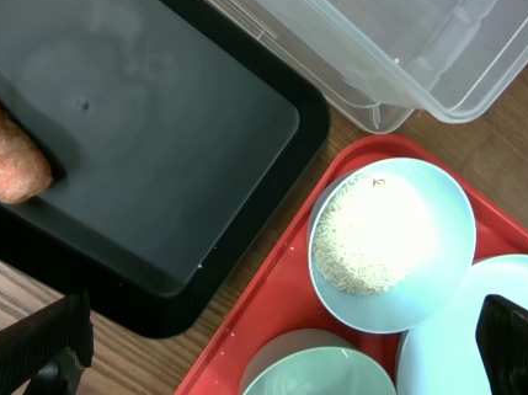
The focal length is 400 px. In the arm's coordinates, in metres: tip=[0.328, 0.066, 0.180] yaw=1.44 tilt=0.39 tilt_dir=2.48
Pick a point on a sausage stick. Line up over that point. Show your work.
Sausage stick: at (6, 161)
Where the gripper would land: (231, 189)
Offset right in the picture ≈ -0.125 m
Offset up in the picture ≈ 0.024 m
Picture right, in the arm's axes = (cos(yaw), sin(yaw)) = (cos(1.44), sin(1.44)) = (0.130, 0.991)
Picture up, in the arm's axes = (-sin(yaw), cos(yaw)) = (-0.991, 0.130)
Move = offset right × picture right + offset up × picture up = -0.125 × (0.130, 0.991) + 0.024 × (-0.991, 0.130) = (-0.040, -0.121) m
Goal = tip + move = (0.328, 0.066) + (-0.040, -0.121) = (0.288, -0.055) m
Distance to move = √((-0.040)² + (-0.121)²) = 0.127 m
Lined up before the move (within 0.02 m)? 0.127 ≥ 0.02, so no
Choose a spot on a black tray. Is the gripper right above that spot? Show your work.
Black tray: at (176, 122)
Where the gripper would land: (231, 189)
Offset right in the picture ≈ -0.035 m
Offset up in the picture ≈ 0.047 m
Picture right, in the arm's axes = (cos(yaw), sin(yaw)) = (cos(1.44), sin(1.44)) = (0.130, 0.991)
Picture up, in the arm's axes = (-sin(yaw), cos(yaw)) = (-0.991, 0.130)
Move = offset right × picture right + offset up × picture up = -0.035 × (0.130, 0.991) + 0.047 × (-0.991, 0.130) = (-0.051, -0.029) m
Goal = tip + move = (0.328, 0.066) + (-0.051, -0.029) = (0.277, 0.037) m
Distance to move = √((-0.051)² + (-0.029)²) = 0.059 m
Lined up (within 0.02 m)? 0.059 ≥ 0.02, so no
